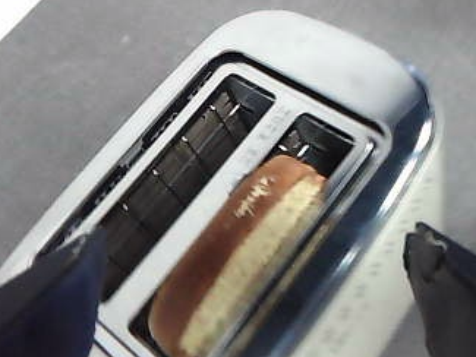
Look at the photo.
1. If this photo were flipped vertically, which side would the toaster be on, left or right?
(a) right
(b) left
(a)
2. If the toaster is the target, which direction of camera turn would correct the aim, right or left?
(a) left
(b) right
(b)
